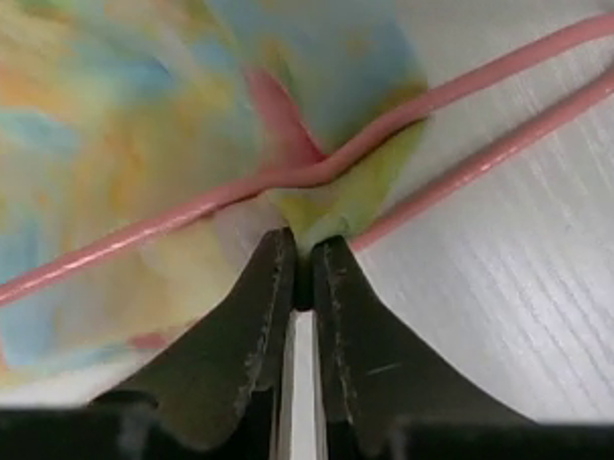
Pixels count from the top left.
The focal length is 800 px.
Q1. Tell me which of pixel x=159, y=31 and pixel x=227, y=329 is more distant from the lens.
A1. pixel x=159, y=31

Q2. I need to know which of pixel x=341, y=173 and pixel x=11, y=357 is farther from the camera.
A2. pixel x=11, y=357

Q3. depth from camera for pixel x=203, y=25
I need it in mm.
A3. 173

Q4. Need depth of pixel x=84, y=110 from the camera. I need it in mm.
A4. 197

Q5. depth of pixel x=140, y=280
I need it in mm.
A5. 206

